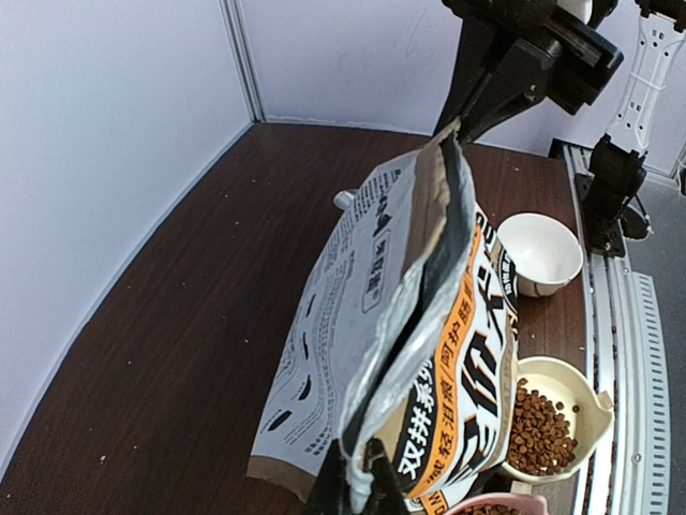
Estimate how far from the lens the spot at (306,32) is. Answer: 652mm
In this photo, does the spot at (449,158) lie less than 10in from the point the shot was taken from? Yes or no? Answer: yes
